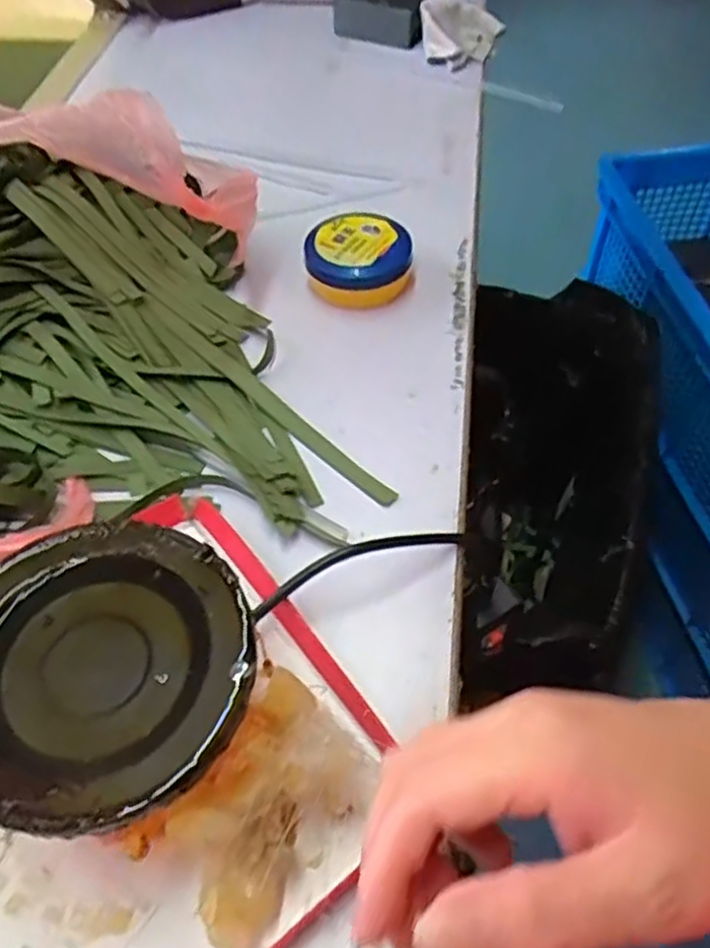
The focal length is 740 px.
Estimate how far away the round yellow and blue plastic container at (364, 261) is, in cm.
51.2
